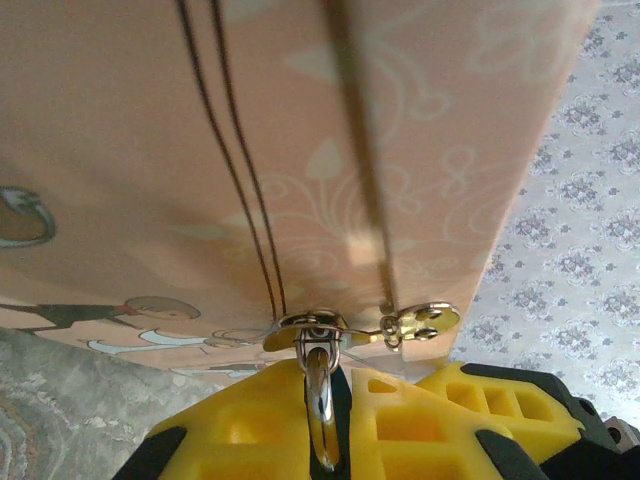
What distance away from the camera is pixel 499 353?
0.64 meters

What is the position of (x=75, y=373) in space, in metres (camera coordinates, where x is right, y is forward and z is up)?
(-0.083, 0.129, -0.044)

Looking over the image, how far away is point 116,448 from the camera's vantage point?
148 millimetres

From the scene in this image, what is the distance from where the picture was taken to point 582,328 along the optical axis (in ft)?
2.00

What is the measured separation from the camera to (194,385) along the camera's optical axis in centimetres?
20.1

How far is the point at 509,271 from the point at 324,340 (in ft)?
2.07

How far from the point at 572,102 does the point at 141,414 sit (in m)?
0.70

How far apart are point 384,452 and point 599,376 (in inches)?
28.25

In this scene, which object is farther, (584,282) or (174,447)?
(584,282)

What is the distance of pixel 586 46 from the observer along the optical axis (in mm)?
596

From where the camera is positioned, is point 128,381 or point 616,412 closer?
point 128,381

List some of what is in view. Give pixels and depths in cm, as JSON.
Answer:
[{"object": "hasp", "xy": [311, 324], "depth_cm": 7.6}]

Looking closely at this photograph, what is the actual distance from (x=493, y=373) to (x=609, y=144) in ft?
2.04

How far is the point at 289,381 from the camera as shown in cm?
8.0

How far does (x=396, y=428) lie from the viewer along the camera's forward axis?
0.07 m

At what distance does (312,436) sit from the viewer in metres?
0.06

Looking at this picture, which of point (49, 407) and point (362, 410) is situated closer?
point (362, 410)

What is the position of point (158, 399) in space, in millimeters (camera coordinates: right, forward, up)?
(-73, 172, -70)
